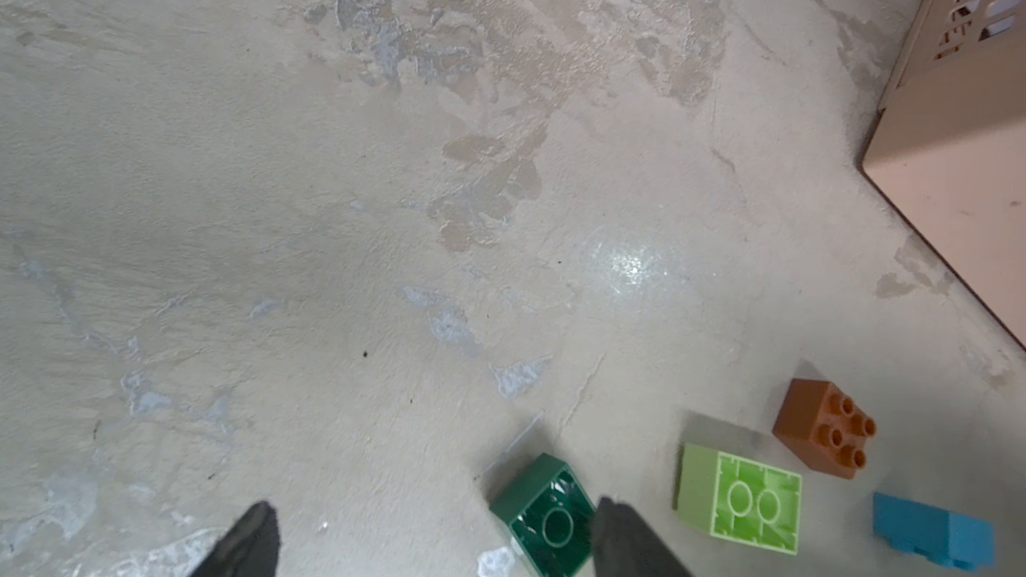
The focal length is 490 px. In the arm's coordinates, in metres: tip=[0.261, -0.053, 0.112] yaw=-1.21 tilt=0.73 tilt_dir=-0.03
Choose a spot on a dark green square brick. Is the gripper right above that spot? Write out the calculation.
Dark green square brick: at (545, 522)
Where the gripper would land: (367, 446)
Gap right in the image ≈ 0.063 m
Gap up in the image ≈ -0.026 m
Image right, in the arm's axes = (cos(yaw), sin(yaw)) = (cos(-1.21), sin(-1.21)) = (0.353, -0.936)
Image up, in the arm's axes = (-sin(yaw), cos(yaw)) = (0.936, 0.353)
Move = gap right · image right + gap up · image up = 0.063 · (0.353, -0.936) + (-0.026) · (0.936, 0.353) = (-0.002, -0.068) m
New position = tip + move = (0.261, -0.053) + (-0.002, -0.068) = (0.259, -0.121) m
Distance to move = √((-0.002)² + (-0.068)²) = 0.068 m
Lined up (within 0.02 m)? 0.068 ≥ 0.02, so no
